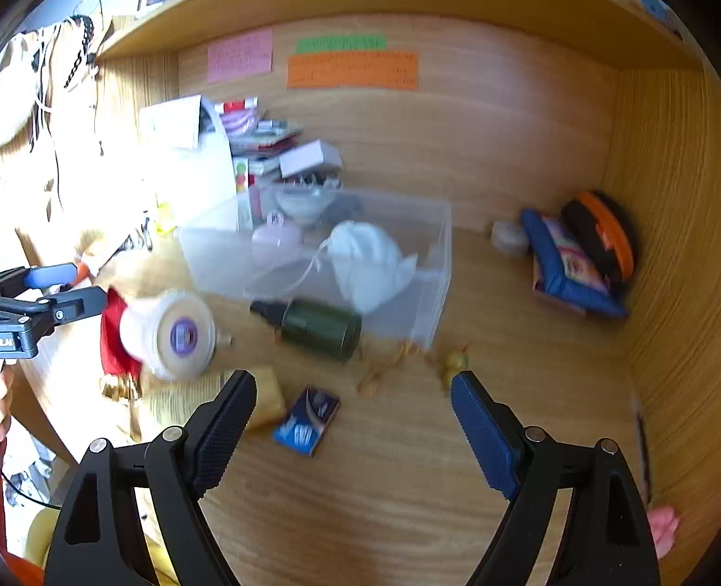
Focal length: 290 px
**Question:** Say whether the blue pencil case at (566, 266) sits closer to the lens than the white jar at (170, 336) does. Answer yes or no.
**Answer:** No.

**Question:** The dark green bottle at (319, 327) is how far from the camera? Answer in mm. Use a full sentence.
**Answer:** The estimated depth of the dark green bottle at (319, 327) from the camera is 201 mm.

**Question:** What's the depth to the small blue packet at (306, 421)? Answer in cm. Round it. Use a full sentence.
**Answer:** Along the camera's viewing axis, the small blue packet at (306, 421) is 17 cm out.

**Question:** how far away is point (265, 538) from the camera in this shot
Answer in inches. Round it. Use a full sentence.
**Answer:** Point (265, 538) is at a depth of 4 in.

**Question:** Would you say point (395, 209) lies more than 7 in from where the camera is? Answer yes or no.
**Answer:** Yes.

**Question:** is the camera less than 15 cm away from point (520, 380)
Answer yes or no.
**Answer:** No.

